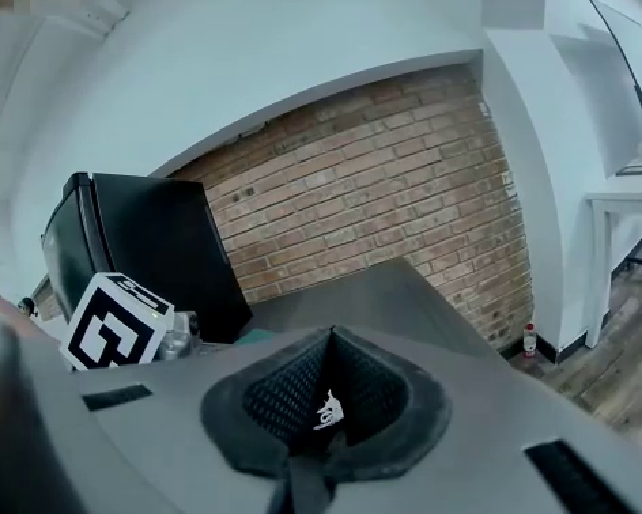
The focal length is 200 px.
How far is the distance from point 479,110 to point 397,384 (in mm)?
1018

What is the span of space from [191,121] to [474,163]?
3.689ft

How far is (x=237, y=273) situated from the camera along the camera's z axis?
878mm

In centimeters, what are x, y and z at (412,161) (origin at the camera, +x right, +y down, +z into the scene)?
(34.4, -35.4, 66.8)

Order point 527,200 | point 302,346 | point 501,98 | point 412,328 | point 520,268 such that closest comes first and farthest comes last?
1. point 302,346
2. point 412,328
3. point 501,98
4. point 527,200
5. point 520,268

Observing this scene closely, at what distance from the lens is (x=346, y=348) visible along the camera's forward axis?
0.302ft

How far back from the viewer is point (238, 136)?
73.7cm

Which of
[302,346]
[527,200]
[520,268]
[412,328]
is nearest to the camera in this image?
[302,346]

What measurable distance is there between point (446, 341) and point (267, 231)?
0.709 metres

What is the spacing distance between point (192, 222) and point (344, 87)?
671 millimetres

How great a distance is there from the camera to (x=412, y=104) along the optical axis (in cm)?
61.1

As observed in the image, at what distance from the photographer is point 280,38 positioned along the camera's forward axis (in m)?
0.494

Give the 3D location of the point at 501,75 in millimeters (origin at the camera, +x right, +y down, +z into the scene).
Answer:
(654, -636, 402)

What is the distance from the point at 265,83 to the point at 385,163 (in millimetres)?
523

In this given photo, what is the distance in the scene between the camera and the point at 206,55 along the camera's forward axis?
53.7 cm

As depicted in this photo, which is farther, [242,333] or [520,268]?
[520,268]

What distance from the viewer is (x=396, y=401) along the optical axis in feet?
0.196

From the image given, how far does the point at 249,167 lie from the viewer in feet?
2.504

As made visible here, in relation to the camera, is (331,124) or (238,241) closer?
(331,124)

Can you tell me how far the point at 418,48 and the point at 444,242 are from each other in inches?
29.04

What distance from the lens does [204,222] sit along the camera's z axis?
56.1cm

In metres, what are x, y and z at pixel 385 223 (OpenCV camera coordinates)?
(0.243, -0.122, 0.739)
